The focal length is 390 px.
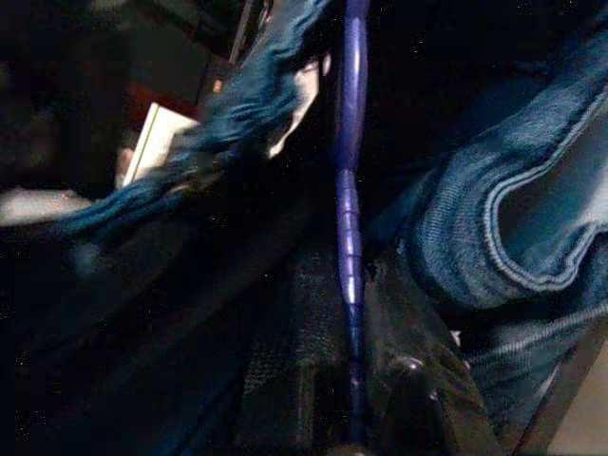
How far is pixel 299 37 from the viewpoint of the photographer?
0.071m

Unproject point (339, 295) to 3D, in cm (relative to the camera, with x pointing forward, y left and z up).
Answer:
(6.8, -0.5, -1.2)

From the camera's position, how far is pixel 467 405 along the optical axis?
0.058 m

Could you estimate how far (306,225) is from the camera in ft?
0.264

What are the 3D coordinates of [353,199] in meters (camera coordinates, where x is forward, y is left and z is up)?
(0.078, -0.009, 0.006)

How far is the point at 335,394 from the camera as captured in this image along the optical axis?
2.36 inches

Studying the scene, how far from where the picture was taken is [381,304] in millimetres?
65

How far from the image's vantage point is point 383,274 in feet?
0.232

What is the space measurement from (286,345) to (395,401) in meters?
0.019

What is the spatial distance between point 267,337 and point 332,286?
15 millimetres

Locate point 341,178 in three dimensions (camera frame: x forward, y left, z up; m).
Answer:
(0.079, -0.007, 0.010)

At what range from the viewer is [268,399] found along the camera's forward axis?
0.056 m

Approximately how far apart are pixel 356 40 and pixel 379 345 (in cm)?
5.6

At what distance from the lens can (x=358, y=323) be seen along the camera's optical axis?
0.067m

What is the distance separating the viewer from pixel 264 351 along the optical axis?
6.1 centimetres

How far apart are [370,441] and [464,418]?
1.6 cm
